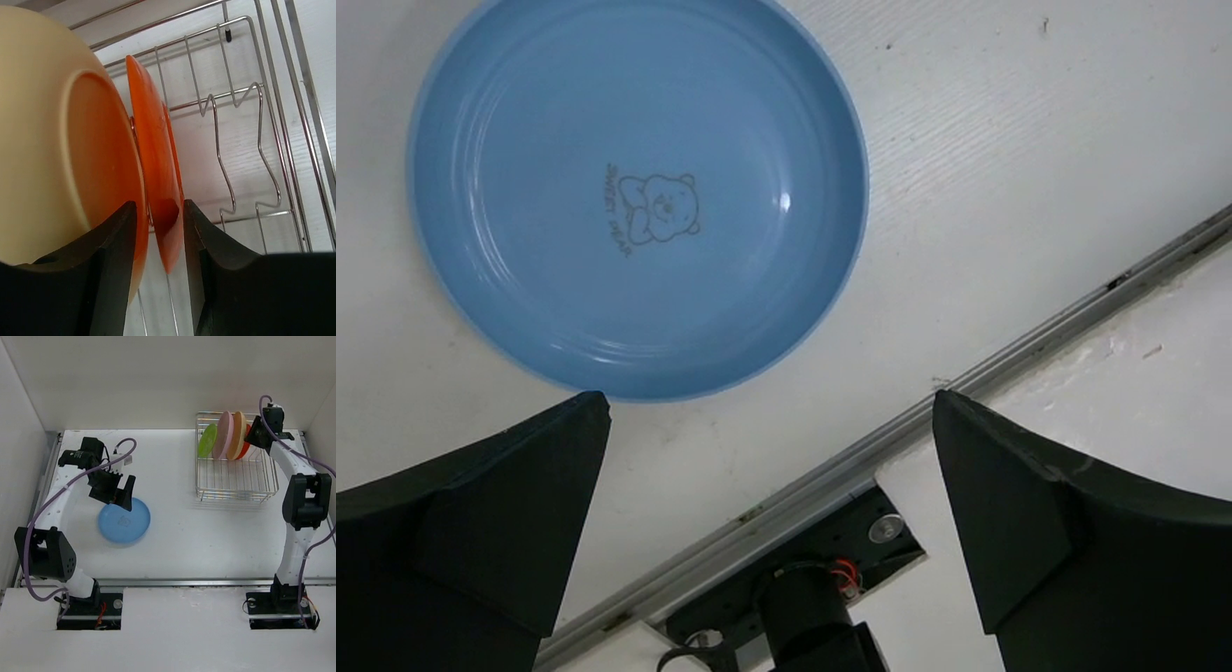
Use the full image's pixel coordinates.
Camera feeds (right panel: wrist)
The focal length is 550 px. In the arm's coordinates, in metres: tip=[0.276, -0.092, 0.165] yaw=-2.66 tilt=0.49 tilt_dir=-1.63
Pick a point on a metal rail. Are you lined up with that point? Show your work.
Metal rail: at (1038, 333)
Spot straight below the gripper: (696, 247)
Offset right in the picture: about 0.235 m
Offset up in the picture: about -0.088 m
Picture right, in the arm's axes = (cos(yaw), sin(yaw)) = (cos(-2.66), sin(-2.66)) = (-0.886, -0.463)
Picture up, in the arm's axes = (-sin(yaw), cos(yaw)) = (0.463, -0.886)
Move = offset right * picture right + offset up * picture up = 0.235 * (-0.886, -0.463) + (-0.088) * (0.463, -0.886) = (-0.249, -0.031) m
Target = tip + move = (0.276, -0.092) + (-0.249, -0.031) = (0.027, -0.123) m
Length of the move = sqrt((-0.249)^2 + (-0.031)^2) = 0.251 m
Lined up (within 0.02 m)? 0.251 >= 0.02, so no
